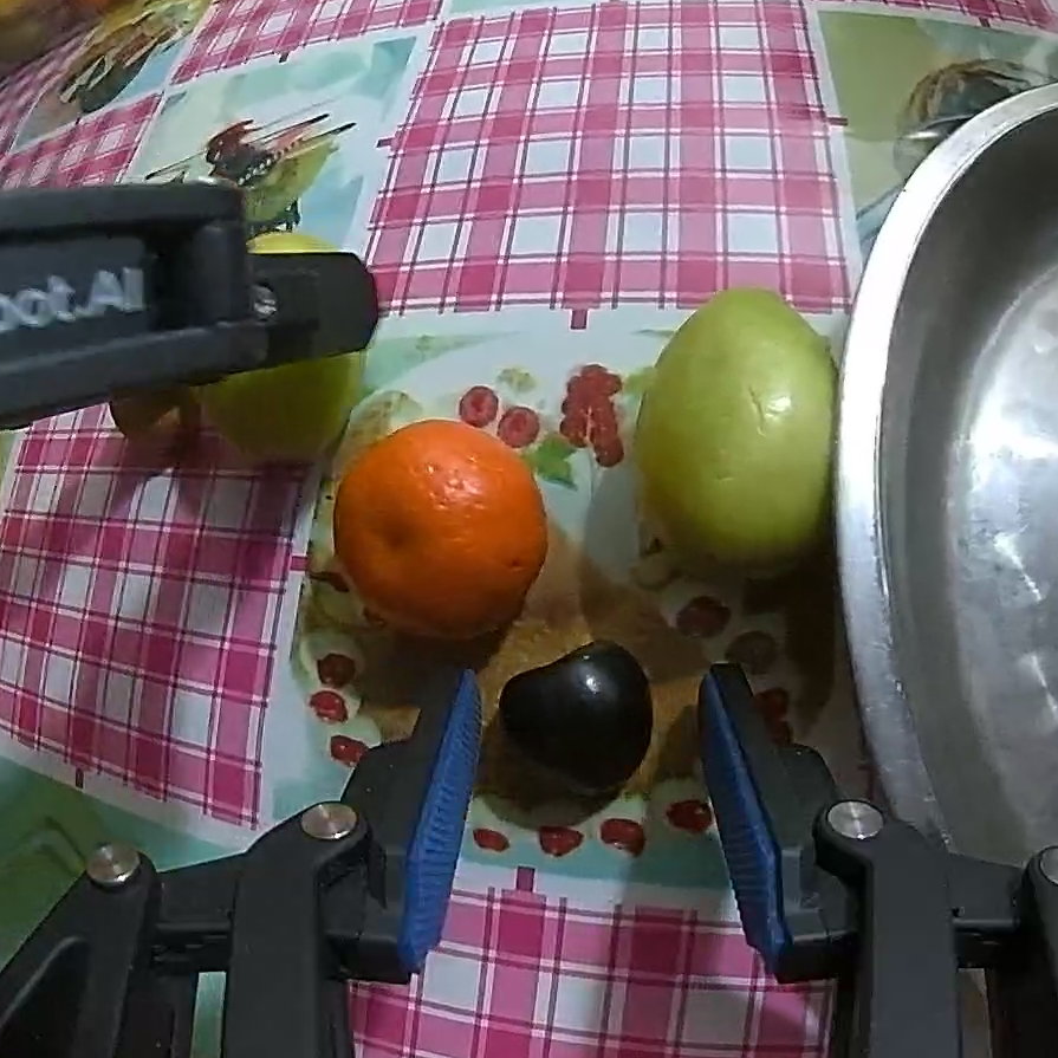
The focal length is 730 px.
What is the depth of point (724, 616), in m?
0.136
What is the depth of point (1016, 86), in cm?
16.3
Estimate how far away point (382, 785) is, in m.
0.086
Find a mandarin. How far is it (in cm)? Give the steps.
Location: (439, 521)
Edges: (440, 420), (440, 637)
Apparent size = 637 − 420 = 217 px
Actual size ≈ 3.8 cm
Depth = focal length × actual size / apparent size = 730 × 3.8 / 217 = 12.8 cm
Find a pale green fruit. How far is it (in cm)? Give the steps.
Location: (734, 436)
Edges: (638, 426), (833, 435)
Apparent size = √((833 − 638)² + (435 − 426)²) = 195 px
Actual size ≈ 3.2 cm
Depth = focal length × actual size / apparent size = 730 × 3.2 / 195 = 12.0 cm
